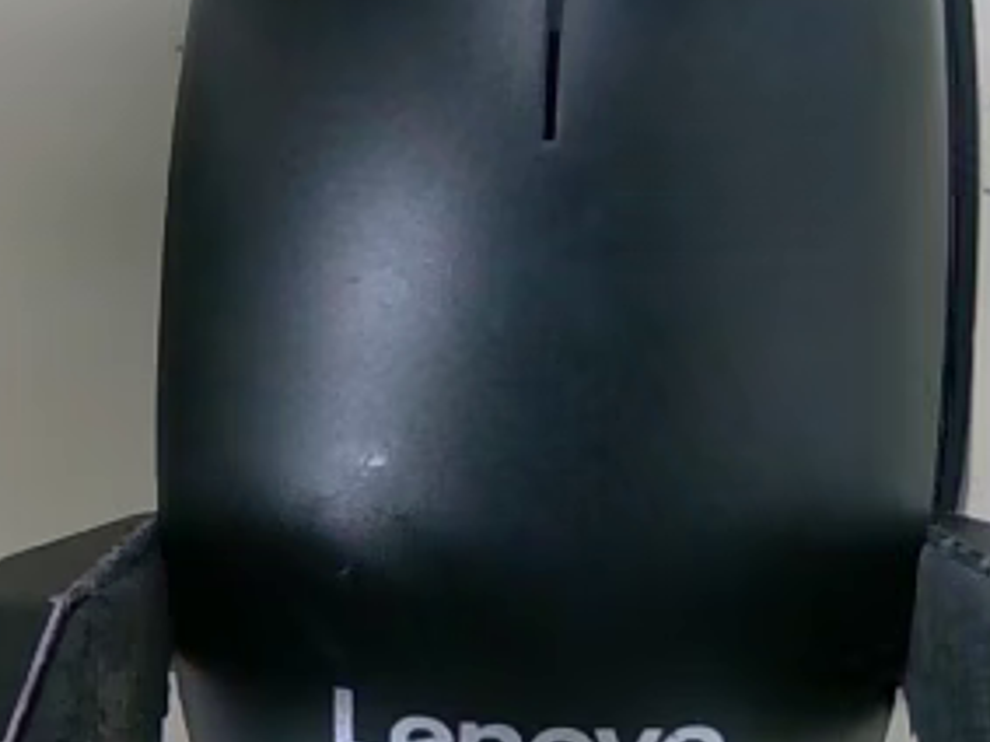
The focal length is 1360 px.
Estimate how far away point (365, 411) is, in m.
0.095
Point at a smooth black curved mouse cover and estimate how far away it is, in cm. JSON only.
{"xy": [550, 344], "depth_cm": 9.3}
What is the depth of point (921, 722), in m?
0.100
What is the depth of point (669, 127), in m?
0.096
